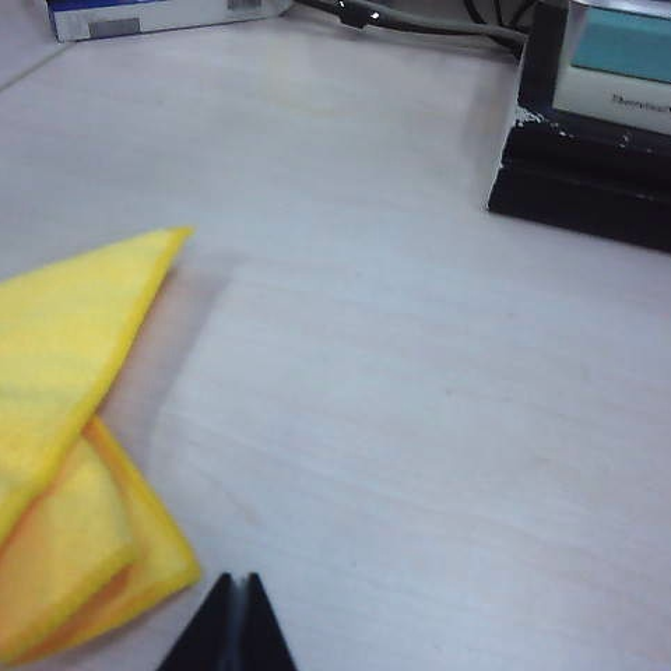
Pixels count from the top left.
Along where the gripper points, the separation between its tips and the lowest book near (611, 196) is 264 millimeters.
Aligning the TCP with the lowest book near (611, 196) requires a shift to the right.
